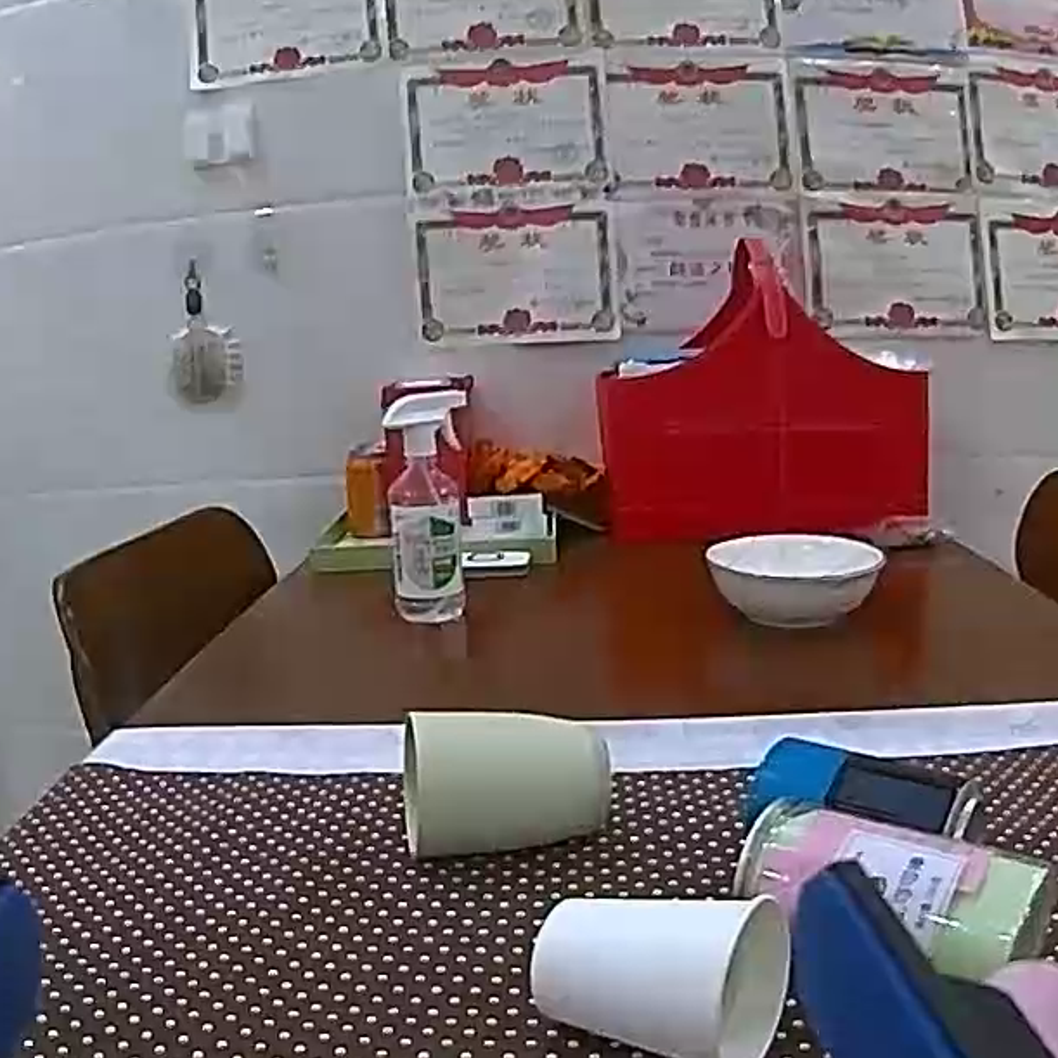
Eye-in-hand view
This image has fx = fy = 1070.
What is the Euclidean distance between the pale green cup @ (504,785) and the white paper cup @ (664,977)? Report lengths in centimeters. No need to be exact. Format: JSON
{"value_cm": 19}

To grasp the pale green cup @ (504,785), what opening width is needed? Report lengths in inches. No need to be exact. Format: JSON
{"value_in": 3}

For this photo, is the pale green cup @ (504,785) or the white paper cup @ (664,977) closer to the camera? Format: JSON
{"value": "white paper cup"}

